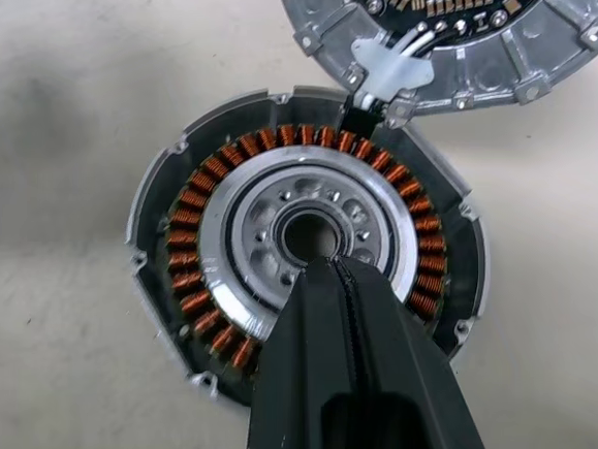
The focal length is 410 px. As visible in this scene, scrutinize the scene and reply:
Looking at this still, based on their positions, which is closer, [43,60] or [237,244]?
[237,244]

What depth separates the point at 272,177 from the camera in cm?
11.1

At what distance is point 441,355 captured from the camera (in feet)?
0.223

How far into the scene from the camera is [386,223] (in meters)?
0.111

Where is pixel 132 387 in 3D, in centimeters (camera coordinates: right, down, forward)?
(-4.4, 4.4, 10.7)

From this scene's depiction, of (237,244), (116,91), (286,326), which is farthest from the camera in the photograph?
(116,91)

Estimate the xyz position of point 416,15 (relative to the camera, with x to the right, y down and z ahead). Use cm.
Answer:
(3.1, -5.5, 10.7)

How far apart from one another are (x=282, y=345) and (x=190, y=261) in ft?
0.141

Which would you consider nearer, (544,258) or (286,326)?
(286,326)

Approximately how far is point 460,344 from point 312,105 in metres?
0.076

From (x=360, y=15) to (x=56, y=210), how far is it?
0.106m

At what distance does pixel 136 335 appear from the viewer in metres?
0.113

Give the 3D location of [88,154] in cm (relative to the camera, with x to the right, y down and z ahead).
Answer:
(-6.9, -2.3, 13.2)

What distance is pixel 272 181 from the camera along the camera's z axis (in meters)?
0.111

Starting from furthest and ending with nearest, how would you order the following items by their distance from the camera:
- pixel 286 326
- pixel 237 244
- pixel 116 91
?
pixel 116 91
pixel 237 244
pixel 286 326

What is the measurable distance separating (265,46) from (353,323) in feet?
0.411

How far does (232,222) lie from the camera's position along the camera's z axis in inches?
4.16

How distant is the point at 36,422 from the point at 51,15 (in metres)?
0.143

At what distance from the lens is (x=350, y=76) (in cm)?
11.6

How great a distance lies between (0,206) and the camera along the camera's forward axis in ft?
0.399

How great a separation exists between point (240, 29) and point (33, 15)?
7.9cm

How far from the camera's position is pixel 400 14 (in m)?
0.108

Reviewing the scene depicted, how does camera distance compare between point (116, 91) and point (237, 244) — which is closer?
point (237, 244)
